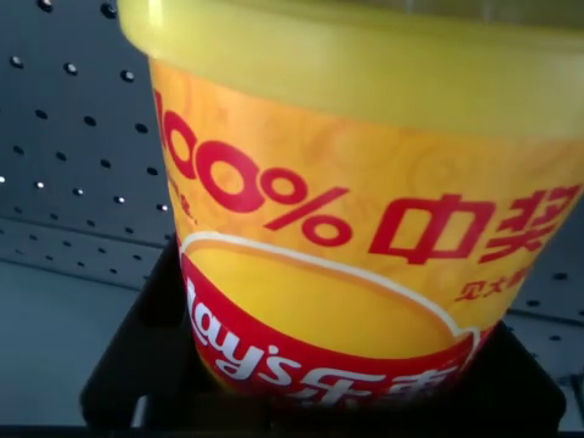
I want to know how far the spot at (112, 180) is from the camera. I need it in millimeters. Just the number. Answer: 210
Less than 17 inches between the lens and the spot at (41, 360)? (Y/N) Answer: Y.
